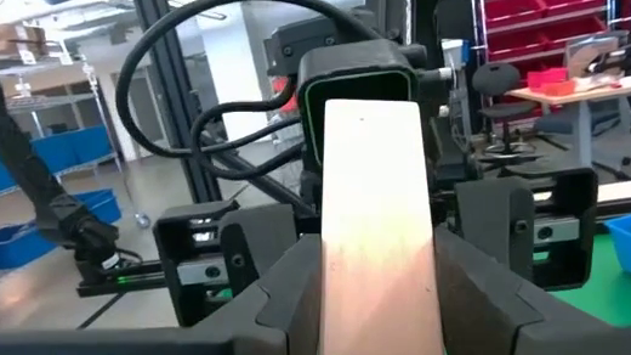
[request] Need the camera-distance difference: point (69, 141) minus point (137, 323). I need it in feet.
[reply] 3 ft.
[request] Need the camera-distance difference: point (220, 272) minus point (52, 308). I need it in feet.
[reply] -7 ft.
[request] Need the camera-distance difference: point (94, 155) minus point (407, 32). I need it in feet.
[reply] 9 ft.
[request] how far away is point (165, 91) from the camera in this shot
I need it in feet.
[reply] 2 ft.
